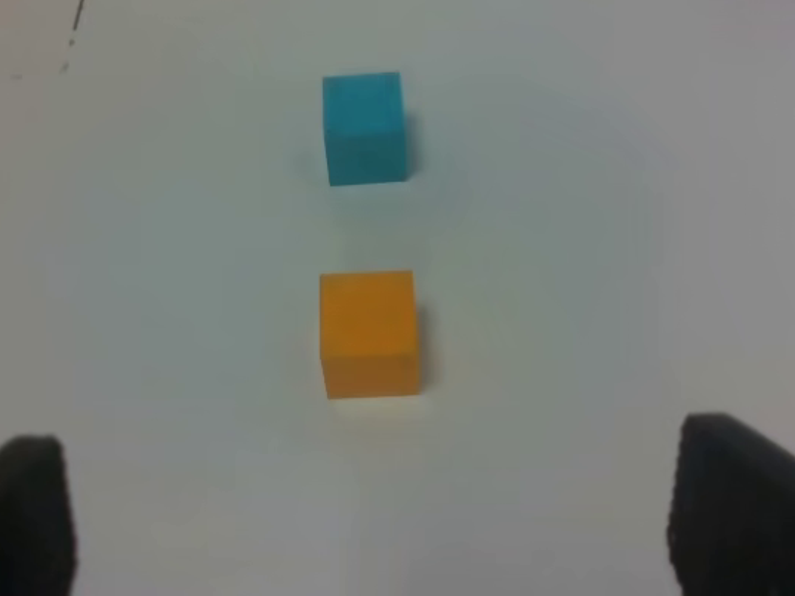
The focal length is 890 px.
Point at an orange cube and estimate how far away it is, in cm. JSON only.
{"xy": [370, 333], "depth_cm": 36.4}
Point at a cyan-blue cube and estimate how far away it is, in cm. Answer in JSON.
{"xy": [364, 129], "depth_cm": 43.2}
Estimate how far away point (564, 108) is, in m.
0.486
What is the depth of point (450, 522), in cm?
34.8
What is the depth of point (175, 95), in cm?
51.2
